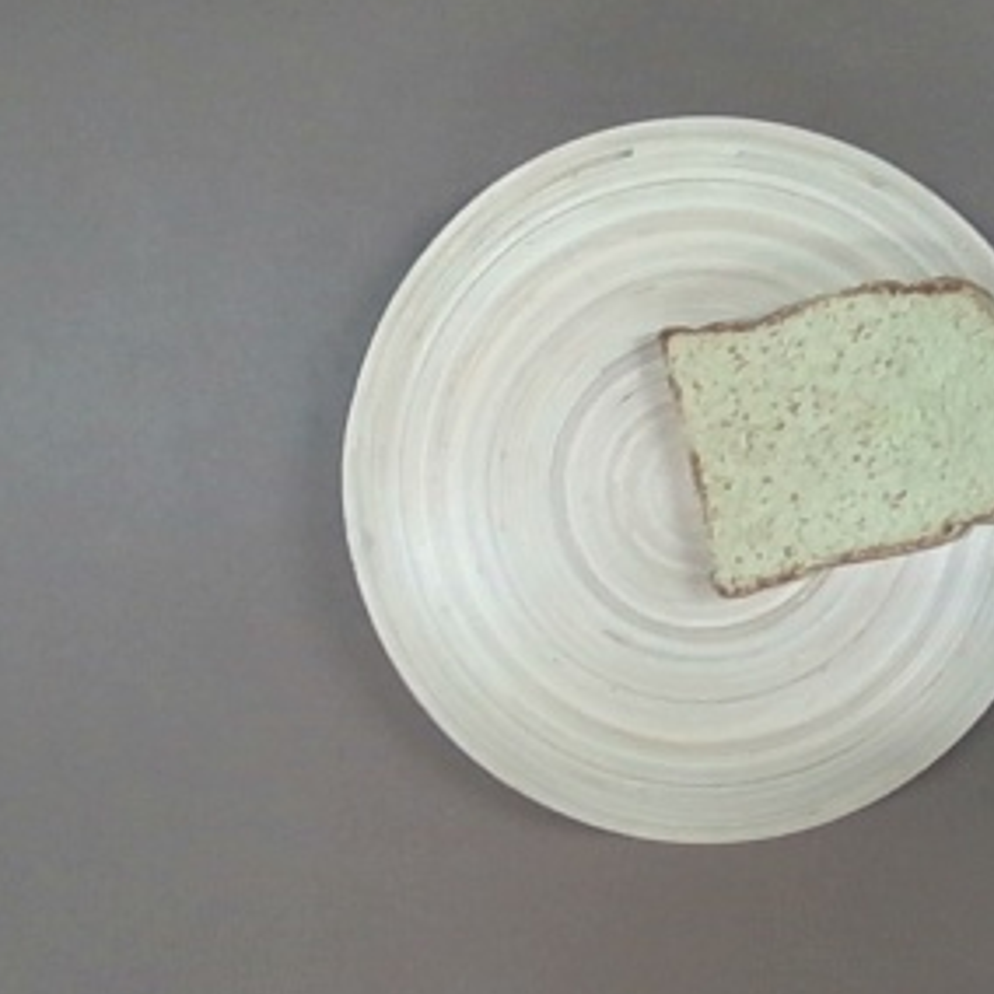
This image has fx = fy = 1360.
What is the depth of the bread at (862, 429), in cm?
55.7
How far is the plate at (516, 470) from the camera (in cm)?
56.4
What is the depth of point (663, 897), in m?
0.627
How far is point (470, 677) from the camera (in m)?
0.585
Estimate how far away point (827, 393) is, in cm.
55.8
